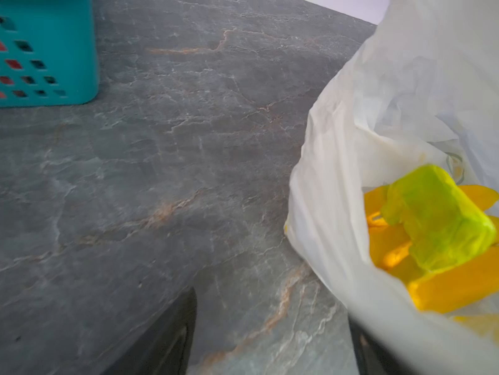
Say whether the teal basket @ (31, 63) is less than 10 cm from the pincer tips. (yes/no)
no
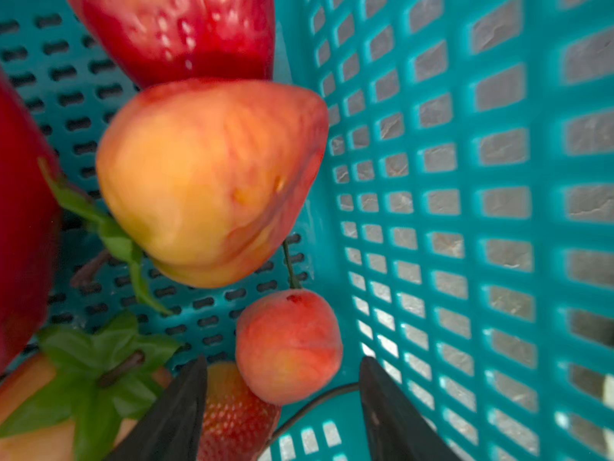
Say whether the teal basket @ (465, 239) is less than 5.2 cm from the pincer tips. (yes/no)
no
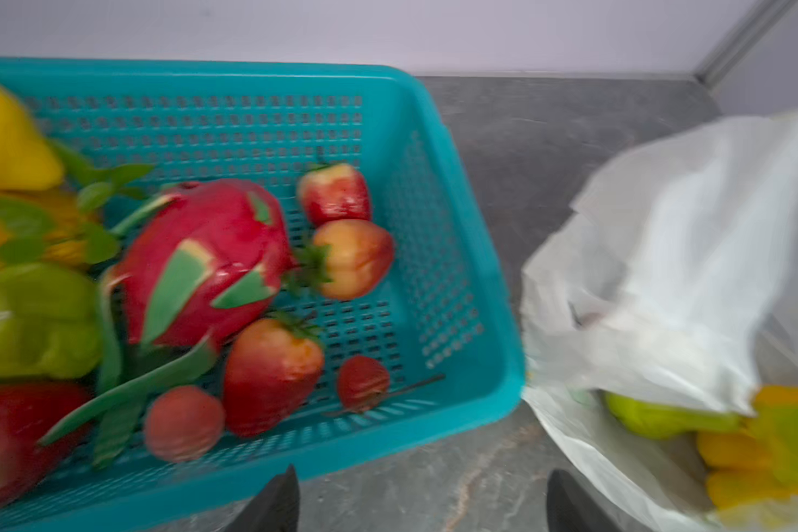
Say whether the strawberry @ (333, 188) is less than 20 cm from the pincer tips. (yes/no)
no
